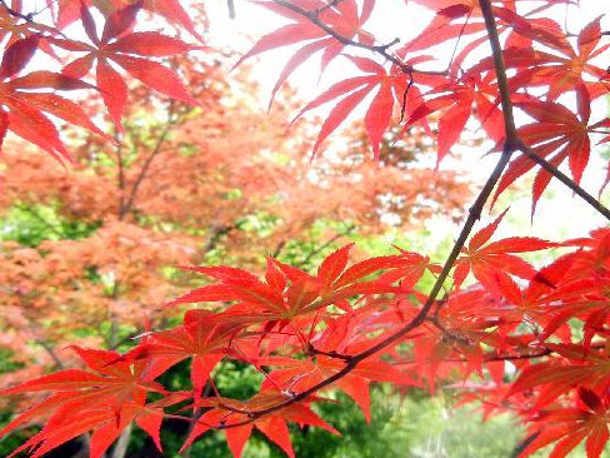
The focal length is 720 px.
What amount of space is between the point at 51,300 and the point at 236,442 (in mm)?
3529

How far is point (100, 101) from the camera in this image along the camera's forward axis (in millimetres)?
4768

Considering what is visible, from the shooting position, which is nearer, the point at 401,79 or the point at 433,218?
the point at 401,79

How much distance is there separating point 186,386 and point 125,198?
7.08ft

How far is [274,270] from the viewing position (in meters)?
0.74

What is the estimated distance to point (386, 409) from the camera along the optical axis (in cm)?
698

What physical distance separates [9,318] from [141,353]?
3689 mm

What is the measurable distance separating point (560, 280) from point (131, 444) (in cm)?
611

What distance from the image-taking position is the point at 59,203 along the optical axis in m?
4.83

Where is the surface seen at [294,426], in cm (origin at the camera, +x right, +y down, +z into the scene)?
(-10, 190, 690)

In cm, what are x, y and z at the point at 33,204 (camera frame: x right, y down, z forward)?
(-190, -17, 511)

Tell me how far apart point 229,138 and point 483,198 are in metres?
3.88

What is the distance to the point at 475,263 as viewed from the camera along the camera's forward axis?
93 cm

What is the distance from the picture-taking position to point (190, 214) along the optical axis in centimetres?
493

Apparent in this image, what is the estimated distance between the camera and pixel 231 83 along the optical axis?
16.6ft

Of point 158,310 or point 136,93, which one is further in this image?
point 136,93

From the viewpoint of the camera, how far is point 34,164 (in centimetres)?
437

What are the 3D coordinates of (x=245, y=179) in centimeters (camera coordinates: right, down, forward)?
(-37, -31, 449)

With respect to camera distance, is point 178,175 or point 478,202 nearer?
point 478,202

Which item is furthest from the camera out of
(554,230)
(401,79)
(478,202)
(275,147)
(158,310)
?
(554,230)

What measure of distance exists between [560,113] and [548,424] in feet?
2.42

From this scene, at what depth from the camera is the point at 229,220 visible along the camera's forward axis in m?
5.02

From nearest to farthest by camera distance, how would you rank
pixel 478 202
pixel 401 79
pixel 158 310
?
pixel 478 202
pixel 401 79
pixel 158 310
